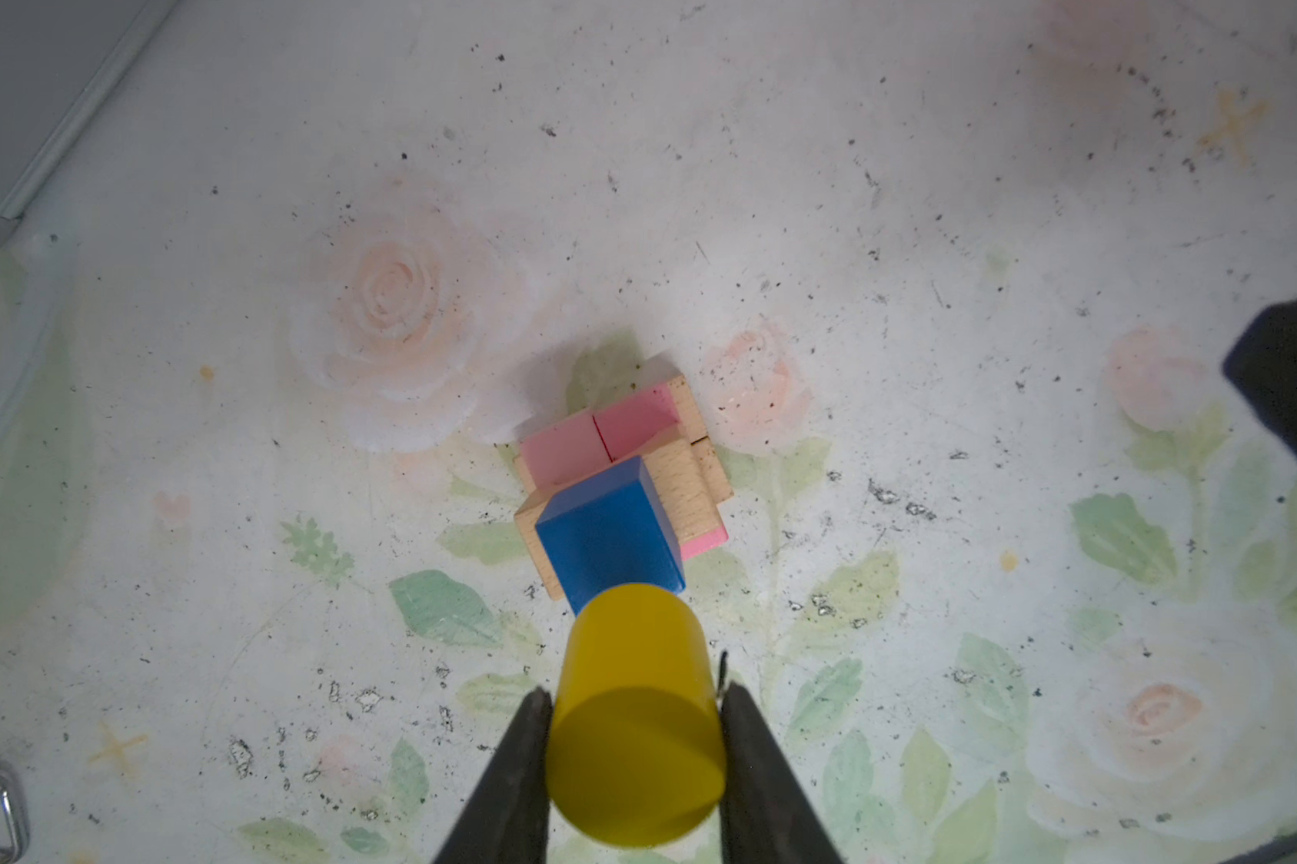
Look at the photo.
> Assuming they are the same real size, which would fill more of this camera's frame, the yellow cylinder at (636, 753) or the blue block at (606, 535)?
the yellow cylinder
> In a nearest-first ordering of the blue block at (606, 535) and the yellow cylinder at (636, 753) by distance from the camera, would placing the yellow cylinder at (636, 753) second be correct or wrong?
wrong
